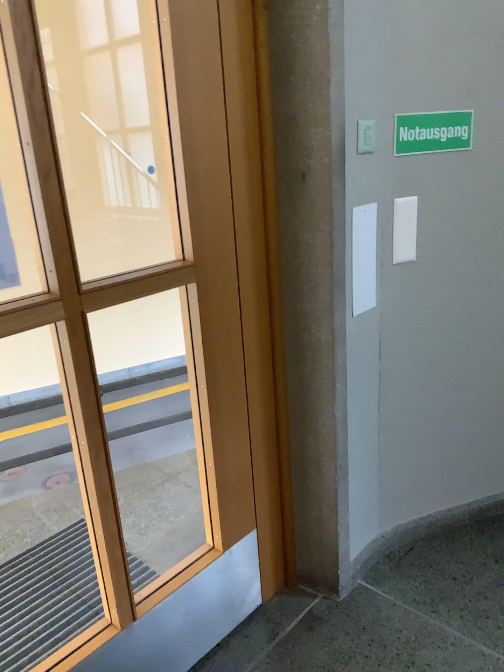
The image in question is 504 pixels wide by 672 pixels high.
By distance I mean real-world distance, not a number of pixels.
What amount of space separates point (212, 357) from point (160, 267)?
1.03 feet

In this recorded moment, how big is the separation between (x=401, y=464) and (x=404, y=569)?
0.37 metres

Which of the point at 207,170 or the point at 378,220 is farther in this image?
the point at 378,220

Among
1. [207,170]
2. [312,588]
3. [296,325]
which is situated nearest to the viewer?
[207,170]

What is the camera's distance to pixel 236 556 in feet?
5.85

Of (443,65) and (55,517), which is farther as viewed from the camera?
(55,517)

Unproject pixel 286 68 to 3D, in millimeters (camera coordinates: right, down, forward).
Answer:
(90, -664, 1428)

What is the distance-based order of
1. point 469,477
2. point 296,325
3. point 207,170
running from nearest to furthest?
point 207,170, point 296,325, point 469,477

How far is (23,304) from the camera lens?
3.73 ft

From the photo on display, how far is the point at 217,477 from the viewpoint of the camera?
1650 mm

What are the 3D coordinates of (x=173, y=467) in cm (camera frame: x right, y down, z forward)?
(-38, 68, 274)

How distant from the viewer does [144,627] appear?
1.52m

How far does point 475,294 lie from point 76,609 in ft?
5.84

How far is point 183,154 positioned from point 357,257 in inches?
25.5

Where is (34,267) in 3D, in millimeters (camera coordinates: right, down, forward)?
(-443, -124, 1144)

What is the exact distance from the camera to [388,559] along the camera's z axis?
6.77 feet

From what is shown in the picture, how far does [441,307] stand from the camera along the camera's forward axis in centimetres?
196

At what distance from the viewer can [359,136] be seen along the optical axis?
1615mm

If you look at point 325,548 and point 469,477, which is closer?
point 325,548

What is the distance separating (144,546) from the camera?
2186 mm

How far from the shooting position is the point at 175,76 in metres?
1.28

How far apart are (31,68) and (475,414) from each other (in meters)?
1.88

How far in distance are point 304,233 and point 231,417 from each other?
0.57m
